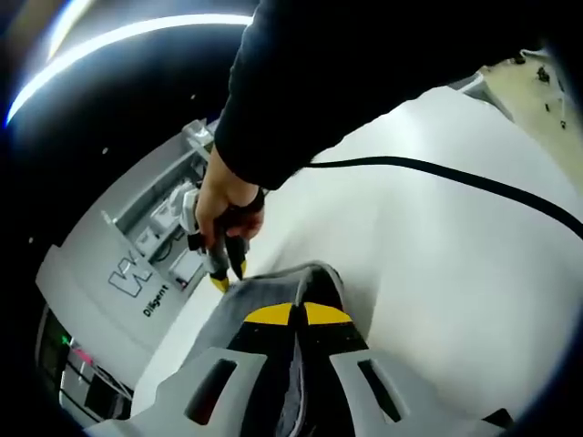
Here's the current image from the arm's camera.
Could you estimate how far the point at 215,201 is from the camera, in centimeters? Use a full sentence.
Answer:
The estimated depth of the point at 215,201 from the camera is 23.0 centimeters.
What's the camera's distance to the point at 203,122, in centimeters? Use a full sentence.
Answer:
The z-distance from the camera to the point at 203,122 is 285.8 centimeters.
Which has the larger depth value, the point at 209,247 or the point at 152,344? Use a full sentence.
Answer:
Of the point at 209,247 and the point at 152,344, the camera is farther from the point at 152,344.
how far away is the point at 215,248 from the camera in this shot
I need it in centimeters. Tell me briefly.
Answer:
The point at 215,248 is at a depth of 27.2 centimeters.
